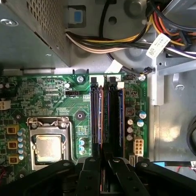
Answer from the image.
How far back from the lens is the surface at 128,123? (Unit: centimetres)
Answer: roughly 18 centimetres
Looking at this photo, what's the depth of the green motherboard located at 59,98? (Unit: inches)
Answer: roughly 7 inches
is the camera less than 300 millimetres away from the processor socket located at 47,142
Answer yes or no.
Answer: yes
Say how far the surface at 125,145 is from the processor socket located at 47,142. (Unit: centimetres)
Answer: roughly 9 centimetres
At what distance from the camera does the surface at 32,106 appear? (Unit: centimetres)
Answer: roughly 19 centimetres
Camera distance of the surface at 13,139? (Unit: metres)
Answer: roughly 0.19 metres
